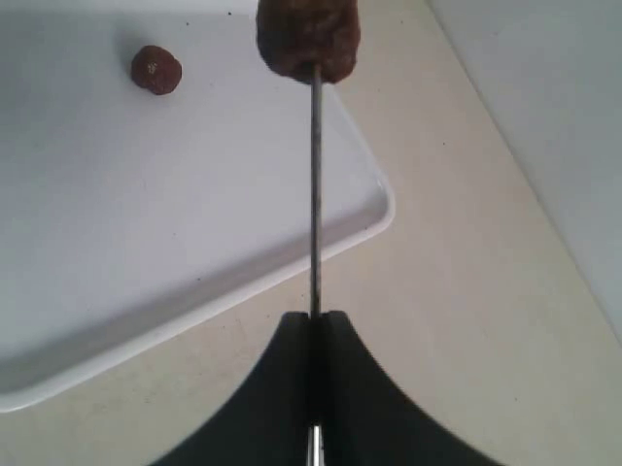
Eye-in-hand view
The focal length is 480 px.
Query: Tell me the distance between the camera and the point at column 578, row 34. [mm] Roughly is fine. Reply in plain English.
Result: The point at column 578, row 34 sits about 388 mm away.
Query: Compute the depth of the point at column 68, row 362 in camera coordinates. [mm] Roughly is fine. Reply in plain English.
Result: That's 184 mm.
Query: Tell me the distance from the viewpoint to the point at column 535, row 77. [mm] Roughly is fine. Reply in plain English.
Result: Looks like 421 mm.
Query: Can you tell me which is farther away, the point at column 412, row 277 or the point at column 508, row 100? Reply in plain English.
Result: I think the point at column 508, row 100.
Query: What's the z-distance of the point at column 465, row 236 from the camera, in mm? Roughly is fine. Reply in plain English.
Result: Roughly 358 mm from the viewpoint.
Query: Need depth of the point at column 581, row 98 from the camera. [mm] Roughly is fine. Reply in plain English.
Result: Depth: 397 mm.
